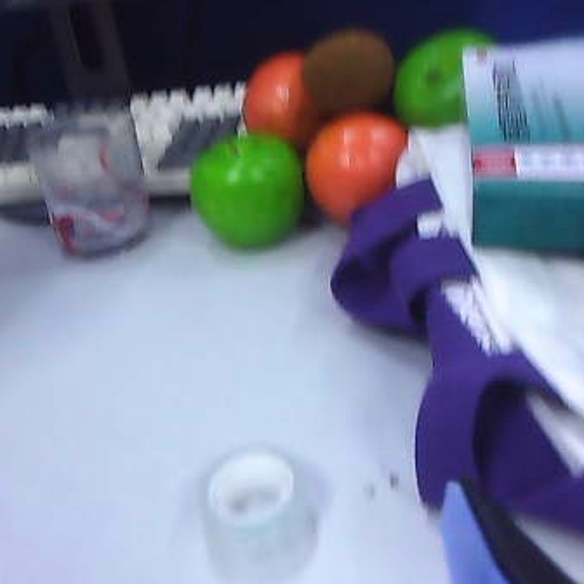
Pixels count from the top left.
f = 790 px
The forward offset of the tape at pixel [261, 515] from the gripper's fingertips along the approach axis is 14.6 cm.
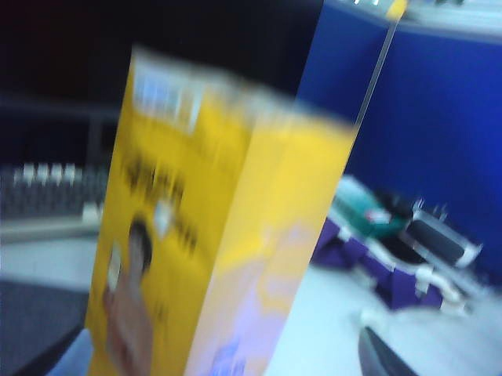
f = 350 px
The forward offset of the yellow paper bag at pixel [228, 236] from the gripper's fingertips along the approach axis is 8.5 cm.
